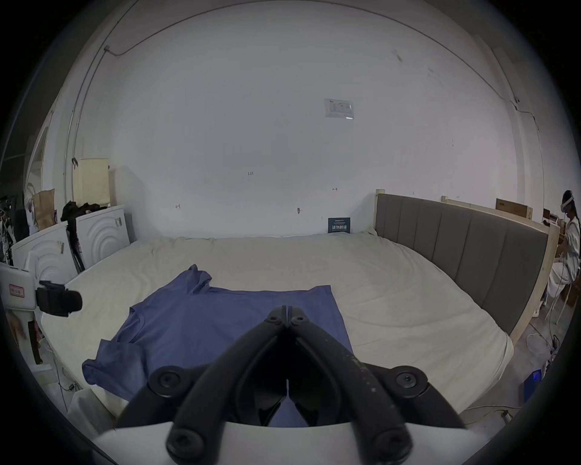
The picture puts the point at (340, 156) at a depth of forty-five inches.
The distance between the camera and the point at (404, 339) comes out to twelve inches.
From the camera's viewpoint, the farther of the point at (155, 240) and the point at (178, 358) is the point at (155, 240).
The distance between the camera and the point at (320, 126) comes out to forty-two inches.
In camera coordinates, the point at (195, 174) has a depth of forty-five inches.
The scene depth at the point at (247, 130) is forty-two inches.
